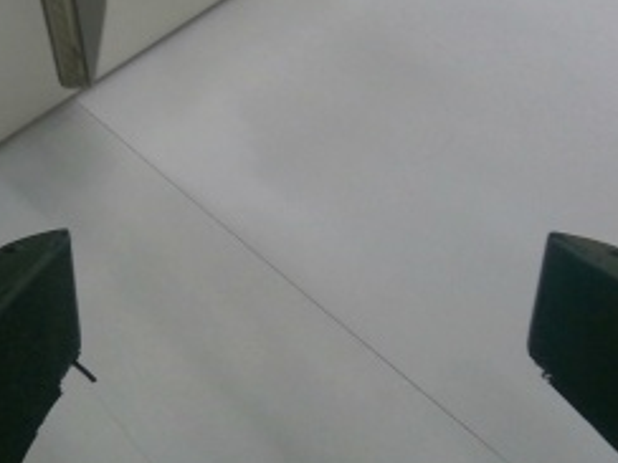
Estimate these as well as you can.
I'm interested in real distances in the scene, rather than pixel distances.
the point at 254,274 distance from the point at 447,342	0.086 meters
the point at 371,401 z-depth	0.215 meters
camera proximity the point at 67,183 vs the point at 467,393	the point at 467,393
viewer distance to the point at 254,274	0.247 meters
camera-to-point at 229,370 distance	0.224 meters
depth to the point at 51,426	0.214 meters
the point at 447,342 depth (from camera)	0.226 meters
